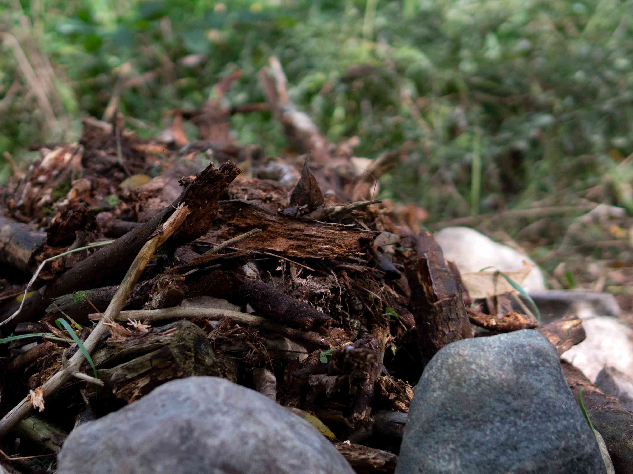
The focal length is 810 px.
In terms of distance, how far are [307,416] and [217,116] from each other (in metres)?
2.39

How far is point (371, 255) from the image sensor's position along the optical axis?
2604mm

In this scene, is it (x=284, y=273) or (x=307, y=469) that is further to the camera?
(x=284, y=273)

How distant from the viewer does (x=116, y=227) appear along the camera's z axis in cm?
261

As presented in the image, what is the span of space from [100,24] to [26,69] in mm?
748

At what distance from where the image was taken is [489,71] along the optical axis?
17.0ft

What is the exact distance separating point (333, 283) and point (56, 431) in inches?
35.3

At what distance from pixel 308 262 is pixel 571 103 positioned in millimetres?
3029

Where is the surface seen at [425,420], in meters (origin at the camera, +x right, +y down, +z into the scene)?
(0.25, 0.44, 1.94)

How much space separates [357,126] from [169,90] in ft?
3.91

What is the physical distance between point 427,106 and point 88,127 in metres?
2.30

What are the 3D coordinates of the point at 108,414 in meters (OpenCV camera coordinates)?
(-0.48, 0.41, 1.83)

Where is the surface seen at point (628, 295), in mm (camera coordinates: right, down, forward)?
(1497, 293, 4153)

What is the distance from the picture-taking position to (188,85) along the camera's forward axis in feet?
17.1

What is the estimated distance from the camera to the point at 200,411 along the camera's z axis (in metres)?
1.59

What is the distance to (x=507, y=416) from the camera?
1906 millimetres

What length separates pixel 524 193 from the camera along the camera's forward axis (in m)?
4.88

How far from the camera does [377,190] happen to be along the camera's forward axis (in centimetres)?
363

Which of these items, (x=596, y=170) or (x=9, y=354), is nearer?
(x=9, y=354)

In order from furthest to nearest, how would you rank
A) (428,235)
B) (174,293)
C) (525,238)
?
(525,238), (428,235), (174,293)

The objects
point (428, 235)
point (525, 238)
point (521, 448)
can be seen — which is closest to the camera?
point (521, 448)

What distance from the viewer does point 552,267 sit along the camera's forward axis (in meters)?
4.35

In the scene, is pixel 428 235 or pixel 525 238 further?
pixel 525 238
